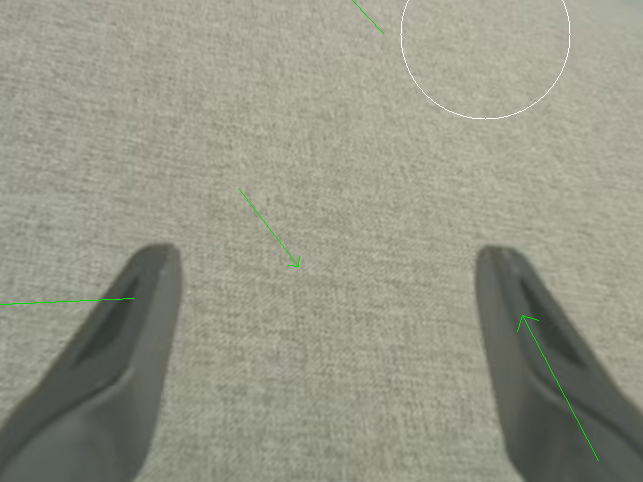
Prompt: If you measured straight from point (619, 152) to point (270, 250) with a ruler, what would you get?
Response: 0.145 meters

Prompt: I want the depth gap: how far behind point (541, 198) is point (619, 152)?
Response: 0.035 meters

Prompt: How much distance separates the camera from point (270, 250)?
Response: 0.165 meters

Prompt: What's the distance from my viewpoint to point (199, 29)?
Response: 0.213 meters

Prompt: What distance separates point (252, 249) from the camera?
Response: 0.164 meters

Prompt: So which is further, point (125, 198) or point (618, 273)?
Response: Point (618, 273)

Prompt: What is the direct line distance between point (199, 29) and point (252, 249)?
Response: 0.083 meters

